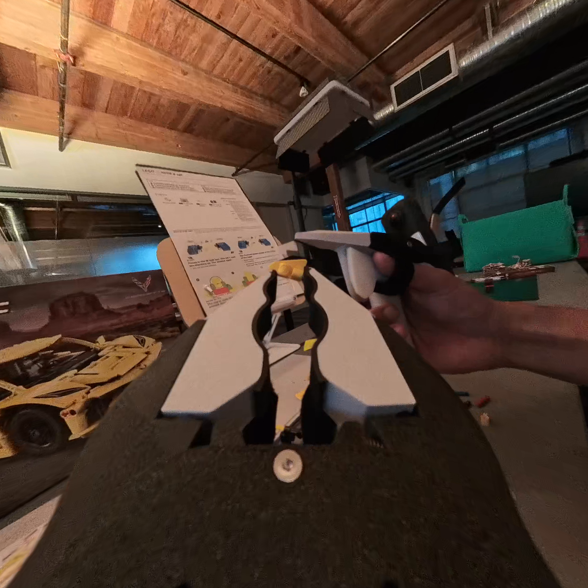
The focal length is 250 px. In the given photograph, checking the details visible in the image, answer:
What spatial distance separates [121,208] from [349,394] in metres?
4.795

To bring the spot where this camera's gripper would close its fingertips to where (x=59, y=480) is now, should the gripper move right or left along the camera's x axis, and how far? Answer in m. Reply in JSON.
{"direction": "left", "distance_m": 0.306}

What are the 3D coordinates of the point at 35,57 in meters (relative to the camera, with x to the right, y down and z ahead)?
(-2.529, -2.316, 2.418)

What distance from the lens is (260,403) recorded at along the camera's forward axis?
7.2 cm

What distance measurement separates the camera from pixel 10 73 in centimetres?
253.0

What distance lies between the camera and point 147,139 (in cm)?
362.3

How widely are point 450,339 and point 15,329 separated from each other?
506 mm

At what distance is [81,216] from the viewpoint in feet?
11.598

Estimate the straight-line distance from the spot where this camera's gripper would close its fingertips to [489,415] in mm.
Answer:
293

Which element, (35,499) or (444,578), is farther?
(35,499)

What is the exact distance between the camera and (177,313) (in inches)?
19.43

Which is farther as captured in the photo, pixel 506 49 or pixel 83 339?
pixel 506 49

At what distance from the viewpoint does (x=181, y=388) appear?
0.069 meters

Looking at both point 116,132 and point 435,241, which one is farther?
point 116,132

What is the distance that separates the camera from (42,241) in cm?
311.5

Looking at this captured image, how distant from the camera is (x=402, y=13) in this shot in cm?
277.5

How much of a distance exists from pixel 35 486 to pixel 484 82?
20.176 ft

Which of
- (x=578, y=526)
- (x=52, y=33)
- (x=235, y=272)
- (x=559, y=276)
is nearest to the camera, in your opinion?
(x=578, y=526)

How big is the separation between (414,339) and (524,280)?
98.0cm

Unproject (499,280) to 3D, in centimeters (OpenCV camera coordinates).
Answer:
(81.6, -5.5, 98.0)

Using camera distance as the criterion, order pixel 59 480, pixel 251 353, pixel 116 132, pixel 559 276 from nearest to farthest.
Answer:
pixel 251 353 < pixel 59 480 < pixel 559 276 < pixel 116 132

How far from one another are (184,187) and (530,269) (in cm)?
127.1

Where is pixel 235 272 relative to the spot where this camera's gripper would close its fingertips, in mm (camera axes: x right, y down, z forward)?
(-139, -38, 437)

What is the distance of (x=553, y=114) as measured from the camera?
4.684 metres

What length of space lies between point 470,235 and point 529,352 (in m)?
1.345

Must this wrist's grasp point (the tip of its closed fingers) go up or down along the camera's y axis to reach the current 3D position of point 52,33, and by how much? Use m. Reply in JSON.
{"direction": "up", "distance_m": 2.119}

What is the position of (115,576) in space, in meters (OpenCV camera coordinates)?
(-0.027, 0.043, 0.037)
